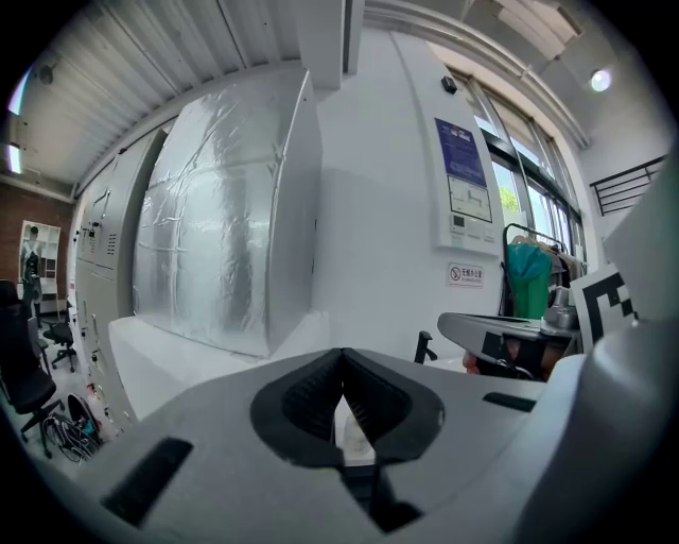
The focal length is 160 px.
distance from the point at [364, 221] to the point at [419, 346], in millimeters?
approx 559 millimeters
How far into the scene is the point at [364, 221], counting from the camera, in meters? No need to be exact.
It's 0.66 meters away.
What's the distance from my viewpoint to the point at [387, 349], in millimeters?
I'd say 642 millimeters.
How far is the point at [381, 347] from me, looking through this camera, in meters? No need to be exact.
The point at [381, 347] sits about 0.64 meters away.
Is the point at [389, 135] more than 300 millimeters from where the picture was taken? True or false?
True
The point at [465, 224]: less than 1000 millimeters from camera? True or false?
True
